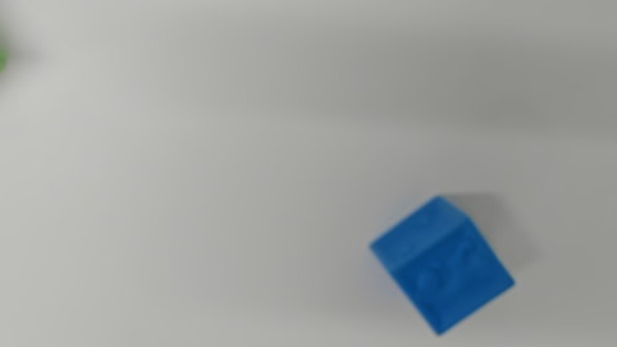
Question: How far does the camera sit from the blue cube at pixel column 440, row 265?
Answer: About 378 millimetres.

Question: What would you say the width of the blue cube at pixel column 440, row 265 is?
Answer: About 54 millimetres.

Question: How far would I have to move to get from the blue cube at pixel column 440, row 265 to the white table at pixel column 182, row 269 in a straight line?
Answer: About 161 millimetres.

